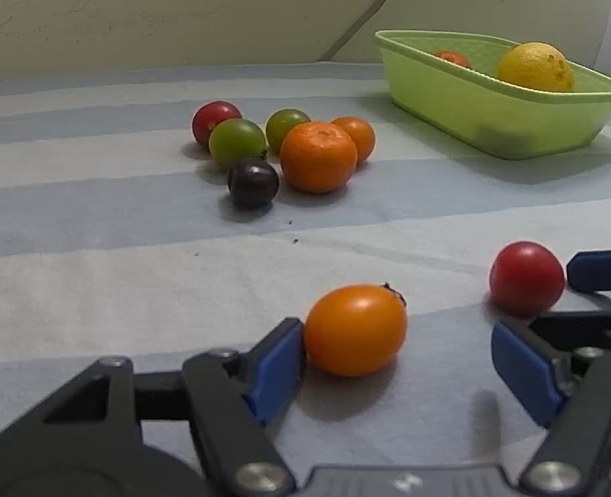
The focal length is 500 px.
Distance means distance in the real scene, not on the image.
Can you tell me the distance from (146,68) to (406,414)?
1.403 ft

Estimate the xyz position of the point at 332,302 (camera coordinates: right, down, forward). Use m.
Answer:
(0.008, 0.017, 0.155)

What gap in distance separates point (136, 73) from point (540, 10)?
0.503 meters

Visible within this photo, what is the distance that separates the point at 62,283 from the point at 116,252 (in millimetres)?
29

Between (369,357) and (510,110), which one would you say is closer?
(369,357)

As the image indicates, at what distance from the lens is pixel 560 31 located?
1.894ft

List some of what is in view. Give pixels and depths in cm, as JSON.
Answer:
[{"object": "basket", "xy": [482, 112], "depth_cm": 30.1}]

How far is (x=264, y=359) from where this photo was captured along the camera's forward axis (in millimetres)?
124

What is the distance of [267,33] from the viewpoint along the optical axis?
18.90 inches

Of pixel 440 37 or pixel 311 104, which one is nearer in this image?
pixel 311 104

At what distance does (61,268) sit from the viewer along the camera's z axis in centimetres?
19.5

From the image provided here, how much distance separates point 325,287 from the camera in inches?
7.86

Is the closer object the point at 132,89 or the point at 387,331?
the point at 387,331

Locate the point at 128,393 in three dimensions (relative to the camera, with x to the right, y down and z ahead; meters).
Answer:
(-0.035, 0.028, 0.091)

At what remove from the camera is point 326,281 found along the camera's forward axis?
0.203m

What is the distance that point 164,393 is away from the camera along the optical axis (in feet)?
0.318

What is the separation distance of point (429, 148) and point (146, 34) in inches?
12.10

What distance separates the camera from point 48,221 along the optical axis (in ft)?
0.724
